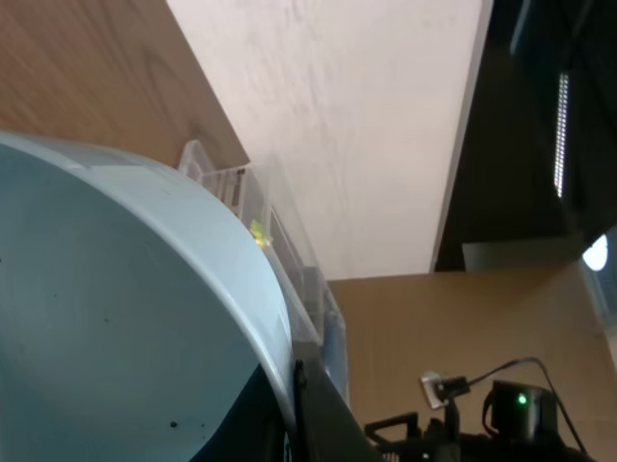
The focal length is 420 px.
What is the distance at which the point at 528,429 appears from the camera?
20.05 inches

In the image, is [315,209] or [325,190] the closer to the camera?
[325,190]

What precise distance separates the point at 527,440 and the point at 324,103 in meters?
0.515

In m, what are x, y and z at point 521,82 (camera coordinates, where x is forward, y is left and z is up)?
(0.639, -0.318, 0.223)

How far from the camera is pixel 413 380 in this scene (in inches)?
45.49

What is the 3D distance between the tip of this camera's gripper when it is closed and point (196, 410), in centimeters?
5.8

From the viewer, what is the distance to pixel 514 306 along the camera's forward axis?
1.170 meters

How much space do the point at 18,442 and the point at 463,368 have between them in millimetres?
1167

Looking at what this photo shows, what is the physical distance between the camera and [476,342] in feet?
3.794

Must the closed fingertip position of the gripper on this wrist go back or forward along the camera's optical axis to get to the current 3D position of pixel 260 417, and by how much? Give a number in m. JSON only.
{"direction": "back", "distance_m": 0.031}

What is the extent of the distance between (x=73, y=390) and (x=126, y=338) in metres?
0.029

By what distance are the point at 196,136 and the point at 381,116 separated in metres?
0.293

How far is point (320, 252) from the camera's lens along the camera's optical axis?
112.3 centimetres

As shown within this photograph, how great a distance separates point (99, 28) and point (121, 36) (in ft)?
0.109

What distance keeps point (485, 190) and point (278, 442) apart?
92.7 cm

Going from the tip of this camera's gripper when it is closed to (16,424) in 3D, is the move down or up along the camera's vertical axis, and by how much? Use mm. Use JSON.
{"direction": "down", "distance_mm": 30}

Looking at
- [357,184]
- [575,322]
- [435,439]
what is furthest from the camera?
[575,322]

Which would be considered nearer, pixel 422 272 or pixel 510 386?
pixel 510 386

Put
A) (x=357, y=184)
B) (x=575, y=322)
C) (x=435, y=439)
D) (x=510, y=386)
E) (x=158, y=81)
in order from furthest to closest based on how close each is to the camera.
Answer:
(x=575, y=322) > (x=357, y=184) > (x=510, y=386) > (x=435, y=439) > (x=158, y=81)

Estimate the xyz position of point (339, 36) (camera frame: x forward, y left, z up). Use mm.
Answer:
(521, -38, 242)

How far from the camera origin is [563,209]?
1.007 meters

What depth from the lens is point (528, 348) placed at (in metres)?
1.116

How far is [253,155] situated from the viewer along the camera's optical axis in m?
0.730

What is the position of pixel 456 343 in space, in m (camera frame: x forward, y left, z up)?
(1.169, -0.407, -0.310)

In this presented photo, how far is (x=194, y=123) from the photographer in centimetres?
51.7

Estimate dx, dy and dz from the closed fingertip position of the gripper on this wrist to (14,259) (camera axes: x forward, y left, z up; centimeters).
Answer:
(2.8, 8.4, 2.5)

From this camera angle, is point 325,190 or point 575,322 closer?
point 325,190
